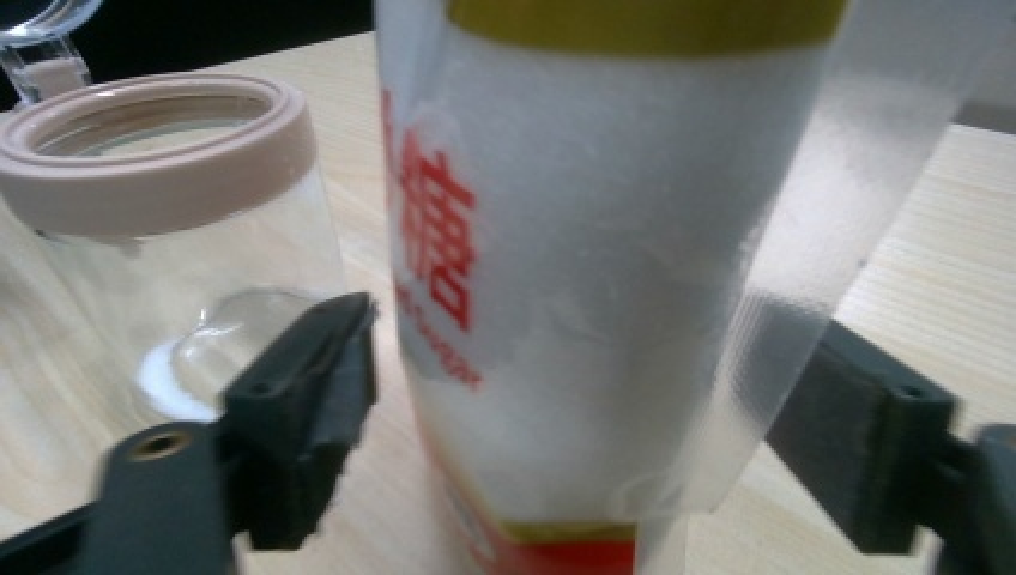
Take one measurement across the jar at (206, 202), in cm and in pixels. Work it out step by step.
Physical size ≈ 8.0 cm
Edges: (72, 294), (309, 132)
Size in the image = sqrt((309 - 72)^2 + (294 - 132)^2) = 287 px
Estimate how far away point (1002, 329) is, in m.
0.20
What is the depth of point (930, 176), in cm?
30.4
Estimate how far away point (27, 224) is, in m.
0.13
